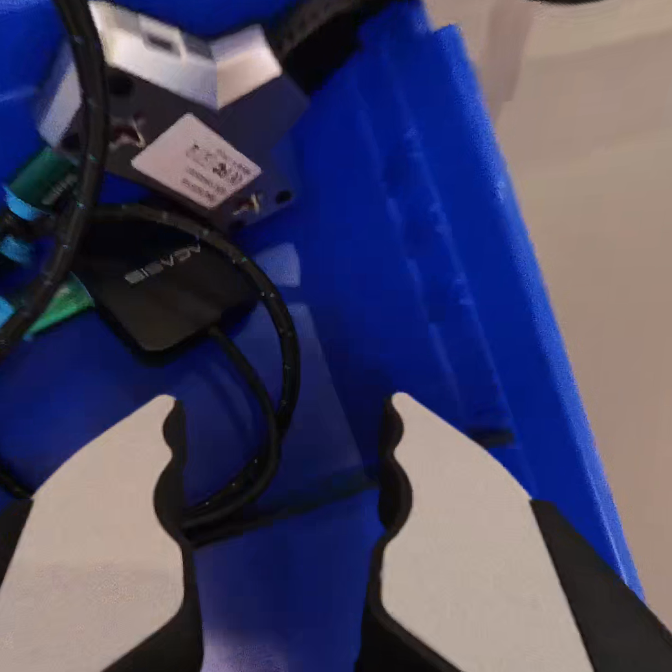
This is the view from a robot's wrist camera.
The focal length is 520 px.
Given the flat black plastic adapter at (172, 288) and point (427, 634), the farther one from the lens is the flat black plastic adapter at (172, 288).
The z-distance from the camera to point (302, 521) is 22 centimeters.
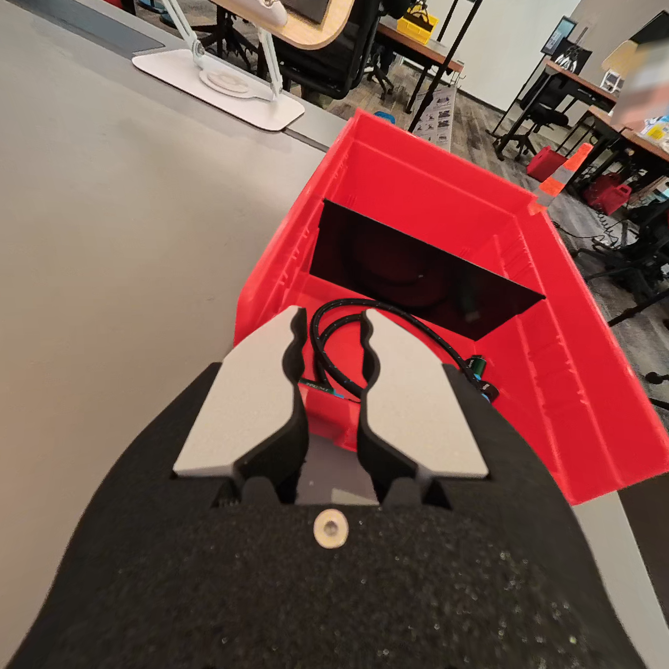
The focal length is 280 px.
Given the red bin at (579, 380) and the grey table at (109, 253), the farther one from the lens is the grey table.
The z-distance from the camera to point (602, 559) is 20 centimeters.
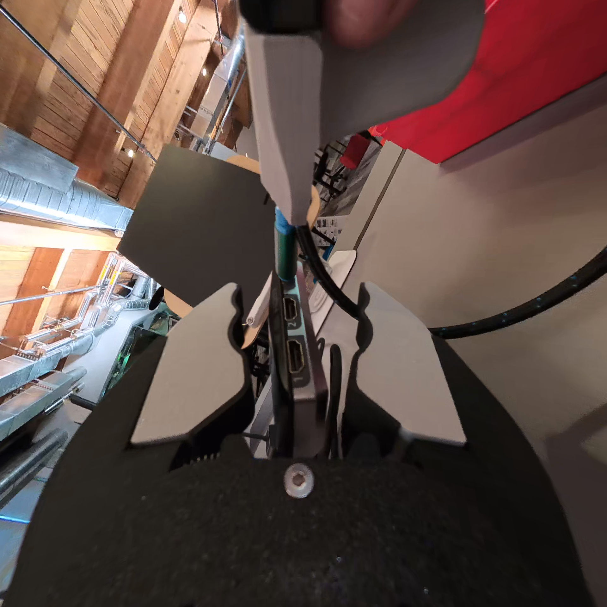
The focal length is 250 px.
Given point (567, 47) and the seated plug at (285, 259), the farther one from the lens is point (567, 47).
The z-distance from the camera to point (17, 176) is 183 centimeters.
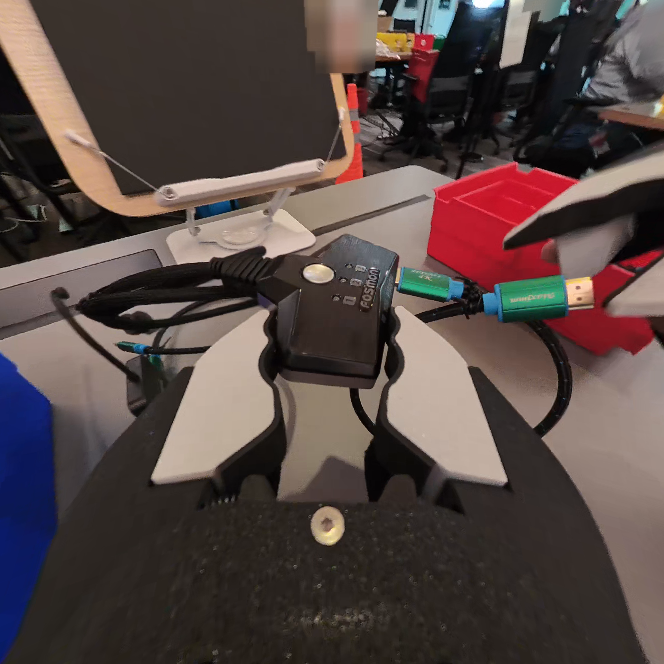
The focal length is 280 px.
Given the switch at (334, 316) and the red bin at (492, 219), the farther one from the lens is the red bin.
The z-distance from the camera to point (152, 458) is 6 centimeters.
